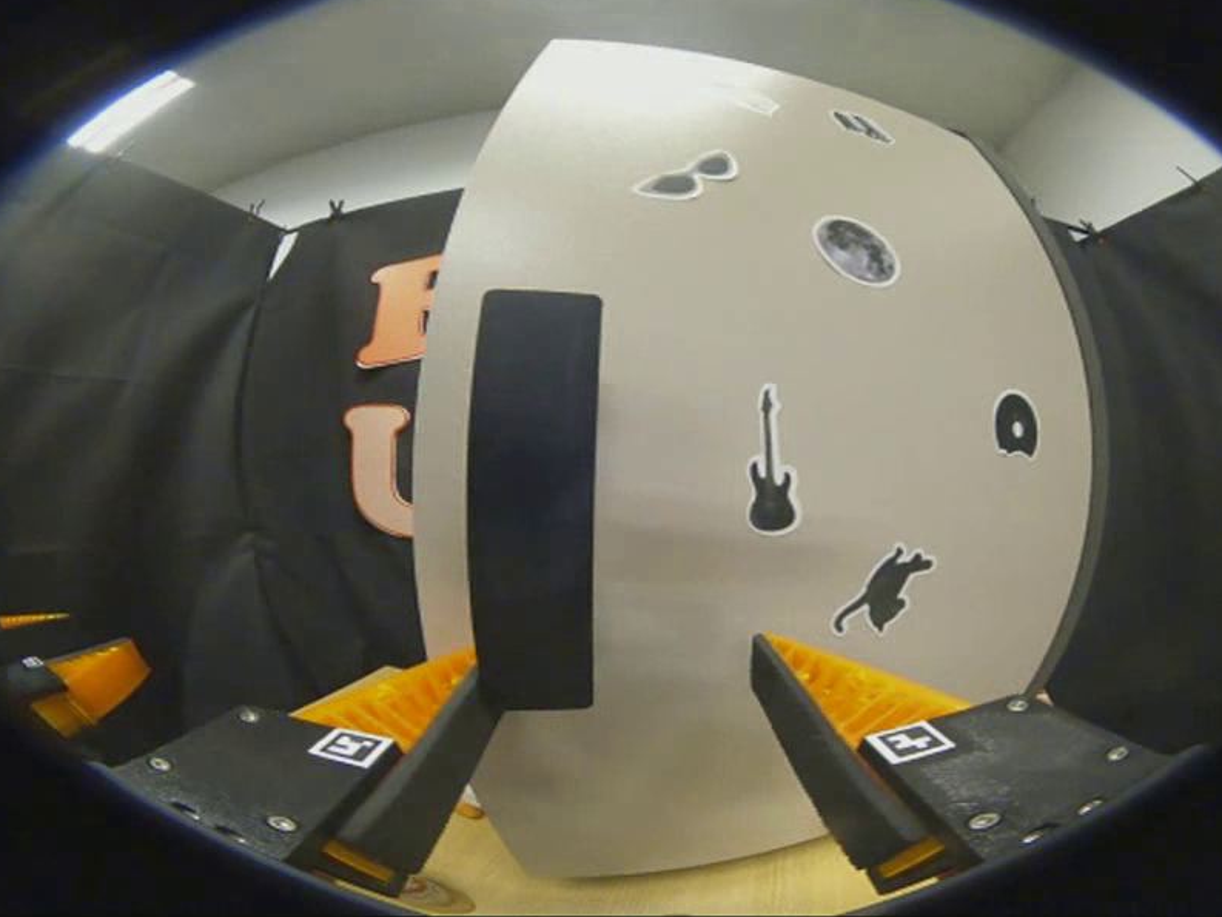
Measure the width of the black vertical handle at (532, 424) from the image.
0.030m

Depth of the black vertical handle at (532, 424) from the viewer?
0.116m

